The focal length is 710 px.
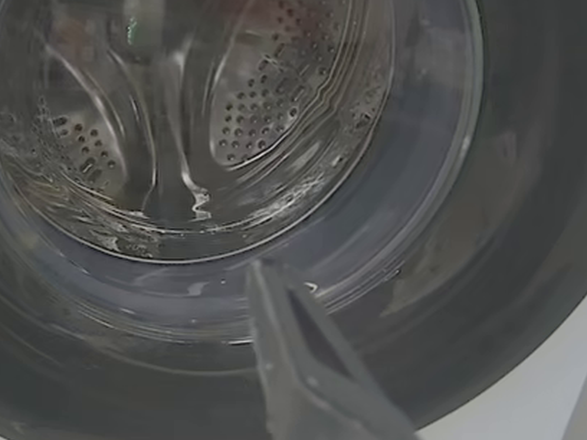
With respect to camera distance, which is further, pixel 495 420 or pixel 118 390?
pixel 495 420

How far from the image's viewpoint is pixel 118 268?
503 mm

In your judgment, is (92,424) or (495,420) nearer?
(92,424)

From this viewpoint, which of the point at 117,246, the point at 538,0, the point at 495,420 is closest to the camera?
the point at 538,0

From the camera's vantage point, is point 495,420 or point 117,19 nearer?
point 117,19

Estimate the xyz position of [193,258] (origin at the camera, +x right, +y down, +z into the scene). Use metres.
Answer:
(-0.074, 0.028, 0.528)

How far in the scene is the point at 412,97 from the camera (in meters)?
0.490

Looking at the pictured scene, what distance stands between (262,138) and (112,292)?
0.152m

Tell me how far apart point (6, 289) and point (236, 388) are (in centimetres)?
16.8

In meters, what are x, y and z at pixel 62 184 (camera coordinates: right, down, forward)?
(-0.157, -0.025, 0.470)

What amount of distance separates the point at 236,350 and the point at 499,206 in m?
0.188

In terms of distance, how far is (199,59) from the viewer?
467 millimetres

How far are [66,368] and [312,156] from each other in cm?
22.8

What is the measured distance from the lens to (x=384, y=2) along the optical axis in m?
0.460

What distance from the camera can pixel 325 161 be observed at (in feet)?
1.725

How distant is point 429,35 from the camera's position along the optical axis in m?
0.462

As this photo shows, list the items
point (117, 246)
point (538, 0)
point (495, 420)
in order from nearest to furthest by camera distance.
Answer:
point (538, 0) < point (117, 246) < point (495, 420)

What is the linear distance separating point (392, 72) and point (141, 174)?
17.9cm

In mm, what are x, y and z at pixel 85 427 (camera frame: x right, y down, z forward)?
(-138, 141, 459)

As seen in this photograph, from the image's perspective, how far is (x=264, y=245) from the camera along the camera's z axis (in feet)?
1.751

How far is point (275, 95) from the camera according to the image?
0.495 m

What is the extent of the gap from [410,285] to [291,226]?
0.332ft

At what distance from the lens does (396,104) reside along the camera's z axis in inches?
19.64
